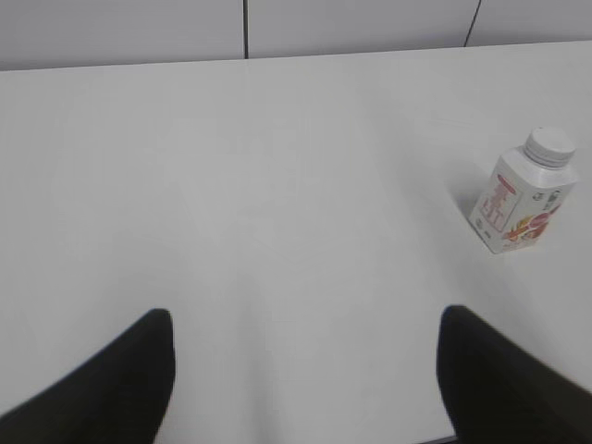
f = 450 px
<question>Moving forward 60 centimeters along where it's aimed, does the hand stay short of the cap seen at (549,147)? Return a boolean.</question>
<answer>False</answer>
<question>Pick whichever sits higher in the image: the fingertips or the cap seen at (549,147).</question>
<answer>The cap seen at (549,147)</answer>
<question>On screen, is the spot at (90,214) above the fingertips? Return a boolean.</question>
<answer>True</answer>
